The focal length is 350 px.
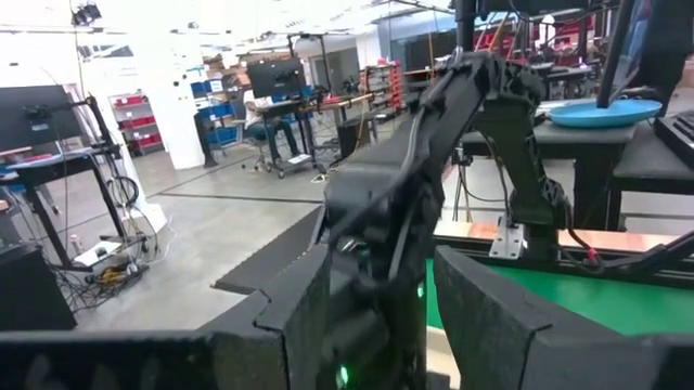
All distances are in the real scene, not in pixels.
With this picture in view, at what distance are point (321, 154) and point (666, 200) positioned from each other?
3.604 m

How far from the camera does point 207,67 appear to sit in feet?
18.220

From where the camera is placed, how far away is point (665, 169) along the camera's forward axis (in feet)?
2.540

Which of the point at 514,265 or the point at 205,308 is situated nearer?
the point at 514,265

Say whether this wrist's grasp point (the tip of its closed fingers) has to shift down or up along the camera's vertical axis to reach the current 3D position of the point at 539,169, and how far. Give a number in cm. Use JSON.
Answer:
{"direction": "up", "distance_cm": 5.9}

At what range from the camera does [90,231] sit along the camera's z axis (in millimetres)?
3292

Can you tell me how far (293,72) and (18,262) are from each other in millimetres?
3289

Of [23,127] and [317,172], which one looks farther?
[317,172]

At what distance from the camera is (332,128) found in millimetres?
5185

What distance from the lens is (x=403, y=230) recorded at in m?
0.225

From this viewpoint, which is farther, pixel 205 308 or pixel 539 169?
pixel 205 308

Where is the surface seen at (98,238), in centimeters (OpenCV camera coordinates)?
(-229.9, 37.1, 317.3)

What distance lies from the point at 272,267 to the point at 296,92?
2.663 m

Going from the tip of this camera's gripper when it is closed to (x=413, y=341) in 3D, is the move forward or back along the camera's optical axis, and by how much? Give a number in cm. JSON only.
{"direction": "forward", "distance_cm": 15.0}

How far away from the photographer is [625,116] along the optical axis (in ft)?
2.724

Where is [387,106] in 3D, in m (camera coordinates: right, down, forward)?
(0.589, -1.436, 5.501)

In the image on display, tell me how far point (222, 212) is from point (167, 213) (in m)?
0.785

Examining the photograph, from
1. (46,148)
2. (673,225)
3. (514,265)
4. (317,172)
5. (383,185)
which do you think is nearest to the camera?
(383,185)

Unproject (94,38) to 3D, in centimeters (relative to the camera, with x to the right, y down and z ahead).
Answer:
(-350.8, -220.0, 477.3)

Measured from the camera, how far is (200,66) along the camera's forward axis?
547.7cm

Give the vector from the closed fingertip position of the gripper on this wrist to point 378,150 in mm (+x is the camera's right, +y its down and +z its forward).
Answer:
(13, -57, 169)

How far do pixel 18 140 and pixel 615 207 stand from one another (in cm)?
340.2

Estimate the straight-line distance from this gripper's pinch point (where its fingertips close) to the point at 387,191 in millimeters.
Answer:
122

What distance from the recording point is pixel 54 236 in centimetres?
271.3

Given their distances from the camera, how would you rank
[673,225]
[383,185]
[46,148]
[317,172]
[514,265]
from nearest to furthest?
[383,185]
[514,265]
[673,225]
[46,148]
[317,172]

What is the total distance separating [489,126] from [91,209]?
160.27 inches

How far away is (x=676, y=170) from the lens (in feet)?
2.497
